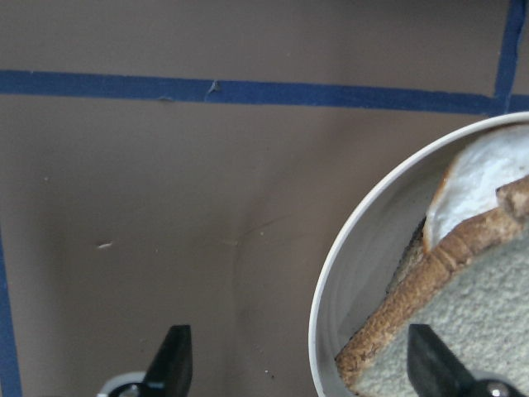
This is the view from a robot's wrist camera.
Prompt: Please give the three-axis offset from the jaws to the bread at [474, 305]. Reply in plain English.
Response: To get to the bread at [474, 305]: 7.7 centimetres to the right, 1.1 centimetres up and 0.6 centimetres forward.

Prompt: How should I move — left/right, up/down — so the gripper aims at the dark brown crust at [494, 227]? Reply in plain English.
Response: 7.8 centimetres to the right and 4.8 centimetres up, then it's aligned.

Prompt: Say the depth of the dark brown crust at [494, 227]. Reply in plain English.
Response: Estimated at 15.1 centimetres.

